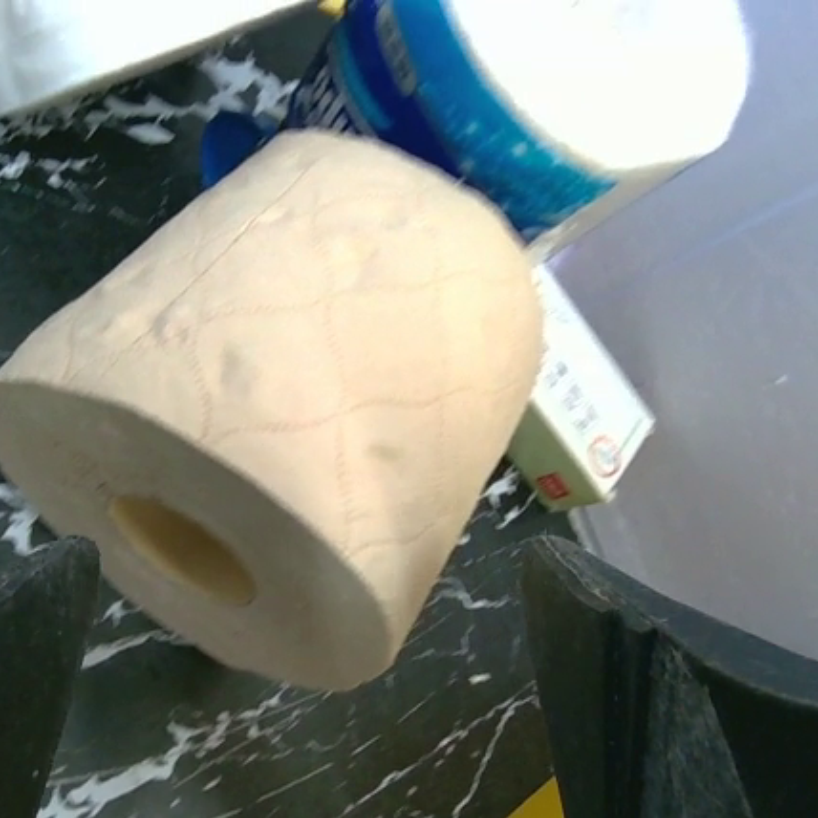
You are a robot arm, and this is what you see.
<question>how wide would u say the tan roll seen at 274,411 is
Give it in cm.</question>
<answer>About 9.9 cm</answer>
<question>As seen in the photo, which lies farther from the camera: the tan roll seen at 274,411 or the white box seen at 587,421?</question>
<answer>The white box</answer>
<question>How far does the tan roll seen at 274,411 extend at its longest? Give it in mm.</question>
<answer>About 142 mm</answer>
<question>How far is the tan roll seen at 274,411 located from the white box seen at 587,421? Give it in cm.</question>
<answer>About 20.7 cm</answer>
